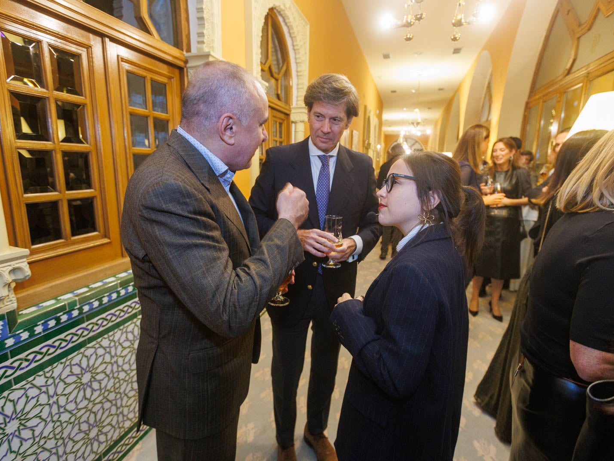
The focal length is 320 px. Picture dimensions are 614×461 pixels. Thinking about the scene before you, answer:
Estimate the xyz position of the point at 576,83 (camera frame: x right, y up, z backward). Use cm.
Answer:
(353, 193, -427)

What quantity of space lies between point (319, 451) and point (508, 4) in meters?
7.59

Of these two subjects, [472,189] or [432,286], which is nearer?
[432,286]

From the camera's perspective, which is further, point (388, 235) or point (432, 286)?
point (388, 235)

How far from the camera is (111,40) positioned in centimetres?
166

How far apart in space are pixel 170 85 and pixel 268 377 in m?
2.18

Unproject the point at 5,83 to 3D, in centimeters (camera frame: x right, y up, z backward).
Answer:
(-116, 56, -123)

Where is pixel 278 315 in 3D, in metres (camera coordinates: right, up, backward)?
(-0.14, -0.41, -1.56)

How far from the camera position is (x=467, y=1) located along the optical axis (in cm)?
568

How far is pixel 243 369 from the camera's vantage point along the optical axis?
3.56 ft

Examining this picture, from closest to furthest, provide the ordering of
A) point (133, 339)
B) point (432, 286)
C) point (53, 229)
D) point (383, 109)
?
1. point (432, 286)
2. point (53, 229)
3. point (133, 339)
4. point (383, 109)

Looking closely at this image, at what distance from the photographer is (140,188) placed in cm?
78

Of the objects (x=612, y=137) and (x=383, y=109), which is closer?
(x=612, y=137)

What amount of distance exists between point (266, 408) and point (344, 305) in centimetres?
151

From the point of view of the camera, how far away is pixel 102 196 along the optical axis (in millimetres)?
1698

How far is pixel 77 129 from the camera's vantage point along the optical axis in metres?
1.56

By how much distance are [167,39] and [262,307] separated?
2083 millimetres

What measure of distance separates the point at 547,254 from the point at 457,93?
13.5 metres

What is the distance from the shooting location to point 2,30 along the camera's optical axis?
1.22m

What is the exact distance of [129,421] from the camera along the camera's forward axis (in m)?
1.80

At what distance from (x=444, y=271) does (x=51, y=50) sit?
1.83 m

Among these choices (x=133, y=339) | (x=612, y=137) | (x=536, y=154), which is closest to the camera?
(x=612, y=137)

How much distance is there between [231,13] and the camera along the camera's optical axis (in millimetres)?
2460
